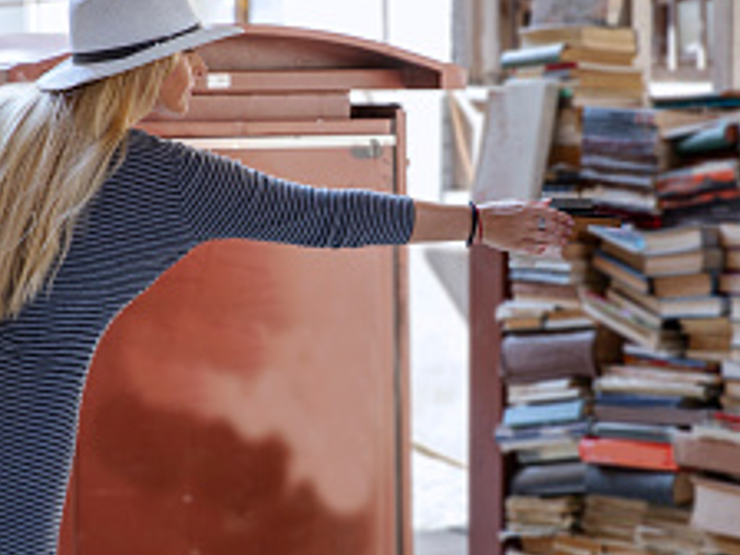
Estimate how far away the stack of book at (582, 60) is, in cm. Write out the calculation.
Edges: (500, 64), (639, 64)
True size ≈ 33.9 cm
Size in the image = 639 - 500 = 139 px
Focal length ≈ 2240 px
Distance = focal length × true size / size in the image = 2240 × 33.9 / 139 = 546.3 cm
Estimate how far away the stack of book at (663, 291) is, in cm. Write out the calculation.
Edges: (578, 295), (724, 296)
True size ≈ 33.9 cm
Size in the image = √((724 - 578)² + (296 - 295)²) = 146 px
Distance = focal length × true size / size in the image = 2240 × 33.9 / 146 = 520.1 cm
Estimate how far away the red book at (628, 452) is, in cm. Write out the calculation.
Edges: (578, 450), (675, 458)
True size ≈ 22.9 cm
Size in the image = √((675 - 578)² + (458 - 450)²) = 97 px
Distance = focal length × true size / size in the image = 2240 × 22.9 / 97 = 528.8 cm
